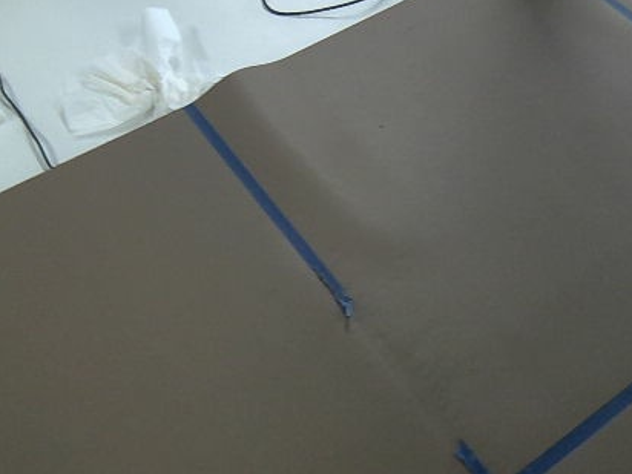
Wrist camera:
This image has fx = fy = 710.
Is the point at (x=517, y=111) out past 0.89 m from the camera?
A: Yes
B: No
B
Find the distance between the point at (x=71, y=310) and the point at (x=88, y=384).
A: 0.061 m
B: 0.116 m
A
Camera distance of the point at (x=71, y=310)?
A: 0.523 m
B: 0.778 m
A
